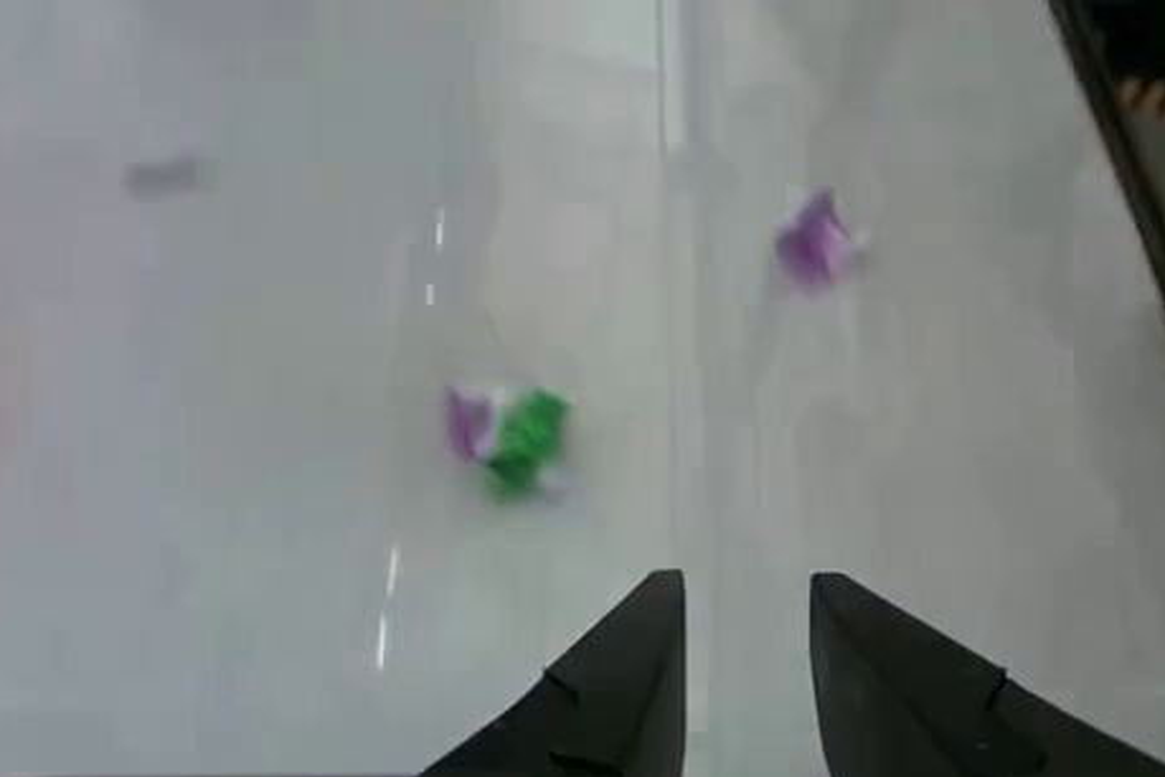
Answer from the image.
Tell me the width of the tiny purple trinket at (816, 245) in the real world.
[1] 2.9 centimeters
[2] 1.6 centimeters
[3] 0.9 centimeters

1

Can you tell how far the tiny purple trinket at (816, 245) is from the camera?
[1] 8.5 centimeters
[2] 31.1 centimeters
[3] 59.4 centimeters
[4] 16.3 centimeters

2

